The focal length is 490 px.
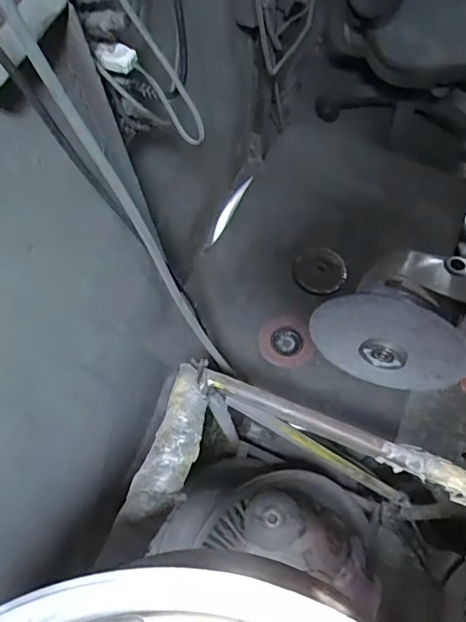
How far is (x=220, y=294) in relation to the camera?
866 millimetres

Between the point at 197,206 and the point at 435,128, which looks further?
the point at 435,128

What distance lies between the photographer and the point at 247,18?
0.95 meters

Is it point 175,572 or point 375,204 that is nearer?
point 175,572

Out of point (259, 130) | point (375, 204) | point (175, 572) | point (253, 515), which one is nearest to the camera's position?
point (175, 572)

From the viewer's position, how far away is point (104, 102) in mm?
526

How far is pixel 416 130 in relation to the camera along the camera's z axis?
1360mm

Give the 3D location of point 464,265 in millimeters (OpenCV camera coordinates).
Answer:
(147, -29, 314)

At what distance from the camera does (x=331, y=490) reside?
0.84m

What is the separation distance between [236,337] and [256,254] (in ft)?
0.54

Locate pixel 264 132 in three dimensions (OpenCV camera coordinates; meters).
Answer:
(0.087, -0.485, 1.345)

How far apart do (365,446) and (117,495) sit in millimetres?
770

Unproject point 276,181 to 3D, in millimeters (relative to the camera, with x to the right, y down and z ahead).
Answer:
(80, -238, 908)

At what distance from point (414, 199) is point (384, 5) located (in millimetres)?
471

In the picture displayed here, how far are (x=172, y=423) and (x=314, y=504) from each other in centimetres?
46.9

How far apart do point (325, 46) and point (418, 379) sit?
1.46 metres

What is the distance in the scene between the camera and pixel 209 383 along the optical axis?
49.8 centimetres

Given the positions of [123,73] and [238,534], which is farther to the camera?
[238,534]

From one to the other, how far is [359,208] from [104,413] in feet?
1.88

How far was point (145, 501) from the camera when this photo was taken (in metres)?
0.45

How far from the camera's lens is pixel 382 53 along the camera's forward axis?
3.609 feet

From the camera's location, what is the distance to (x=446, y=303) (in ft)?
1.00

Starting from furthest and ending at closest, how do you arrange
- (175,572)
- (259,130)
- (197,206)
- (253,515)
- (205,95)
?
(259,130), (205,95), (197,206), (253,515), (175,572)
